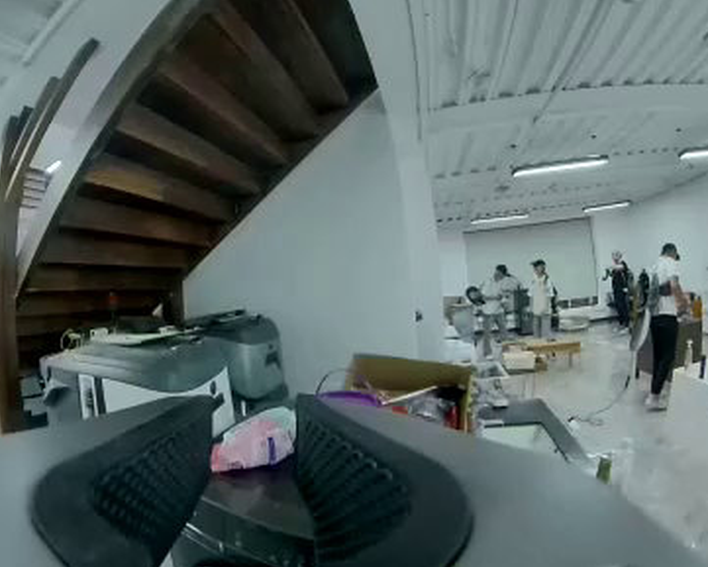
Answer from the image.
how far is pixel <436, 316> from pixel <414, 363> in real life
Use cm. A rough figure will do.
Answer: I'd say 105 cm.
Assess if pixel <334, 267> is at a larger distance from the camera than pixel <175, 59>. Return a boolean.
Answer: true
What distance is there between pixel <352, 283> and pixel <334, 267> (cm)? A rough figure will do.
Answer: That's roughly 14 cm.
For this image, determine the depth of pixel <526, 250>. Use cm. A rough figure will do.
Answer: I'd say 522 cm.
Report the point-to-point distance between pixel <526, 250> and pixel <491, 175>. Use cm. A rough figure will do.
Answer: About 195 cm apart.
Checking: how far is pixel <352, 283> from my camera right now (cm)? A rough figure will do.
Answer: That's 185 cm.
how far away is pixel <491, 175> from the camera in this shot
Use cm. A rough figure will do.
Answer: The depth is 390 cm.
